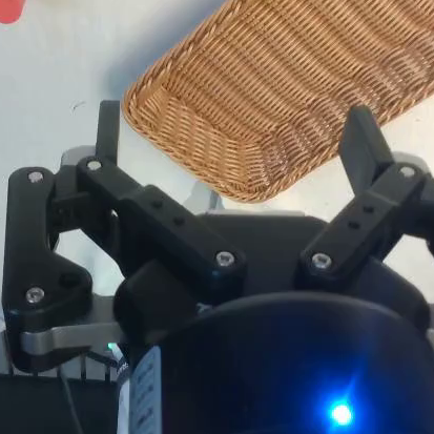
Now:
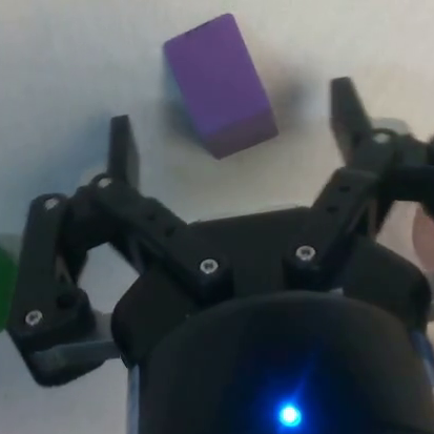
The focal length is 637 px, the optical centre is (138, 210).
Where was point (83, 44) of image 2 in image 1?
out of view
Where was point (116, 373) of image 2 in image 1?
out of view
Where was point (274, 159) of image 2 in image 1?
out of view
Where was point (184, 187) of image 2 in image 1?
out of view
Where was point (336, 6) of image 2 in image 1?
out of view
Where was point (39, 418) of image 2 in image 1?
out of view
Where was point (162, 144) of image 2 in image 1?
out of view
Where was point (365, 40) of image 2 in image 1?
out of view
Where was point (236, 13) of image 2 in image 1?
out of view
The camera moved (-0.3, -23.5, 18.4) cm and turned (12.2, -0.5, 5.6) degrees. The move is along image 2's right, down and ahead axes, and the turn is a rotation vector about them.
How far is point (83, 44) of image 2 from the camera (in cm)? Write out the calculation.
Match in image 1: out of view, so can't triangulate
Depth by eye ≈ 24.9 cm
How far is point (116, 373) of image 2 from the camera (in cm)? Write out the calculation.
Match in image 1: out of view, so can't triangulate
Depth by eye ≈ 36.2 cm
